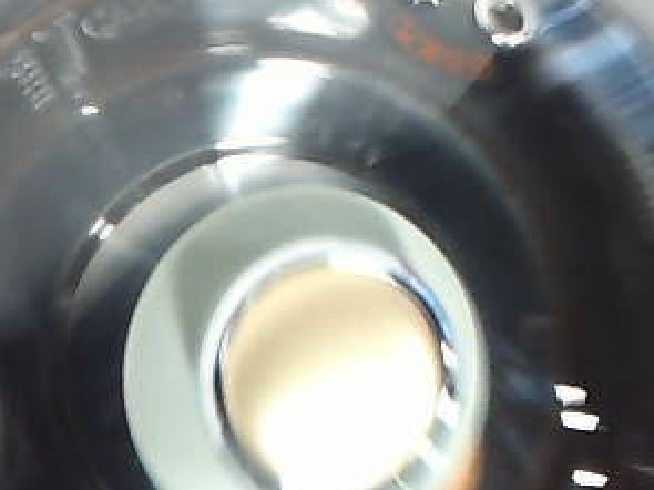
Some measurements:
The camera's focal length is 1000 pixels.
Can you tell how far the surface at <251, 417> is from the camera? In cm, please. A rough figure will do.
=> 17
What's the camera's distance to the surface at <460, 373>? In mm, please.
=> 196
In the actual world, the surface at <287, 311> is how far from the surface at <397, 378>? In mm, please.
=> 22
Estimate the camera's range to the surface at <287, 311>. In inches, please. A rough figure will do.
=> 7
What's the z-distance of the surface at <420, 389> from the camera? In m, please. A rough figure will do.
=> 0.18
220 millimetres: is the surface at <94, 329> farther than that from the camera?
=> yes
